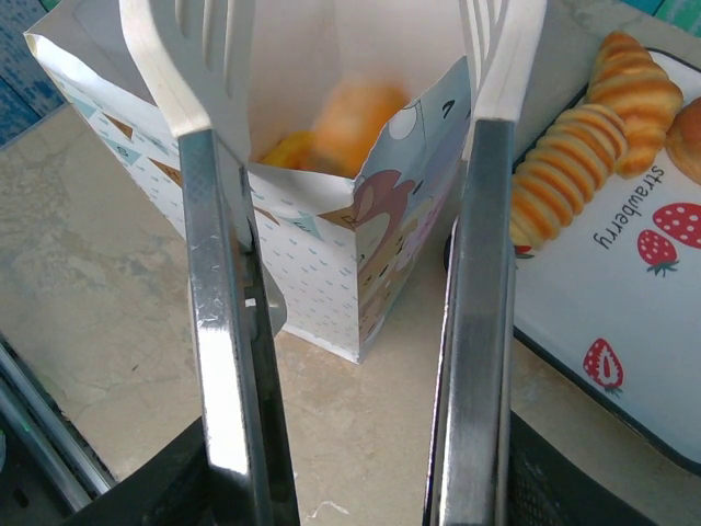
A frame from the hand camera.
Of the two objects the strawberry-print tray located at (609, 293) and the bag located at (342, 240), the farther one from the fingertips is the strawberry-print tray.
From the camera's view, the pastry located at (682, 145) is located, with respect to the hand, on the right.
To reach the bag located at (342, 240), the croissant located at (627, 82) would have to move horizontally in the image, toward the left.
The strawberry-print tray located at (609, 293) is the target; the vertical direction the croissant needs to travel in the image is down.
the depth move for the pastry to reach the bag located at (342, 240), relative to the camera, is closer
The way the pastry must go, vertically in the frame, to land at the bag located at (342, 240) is down.
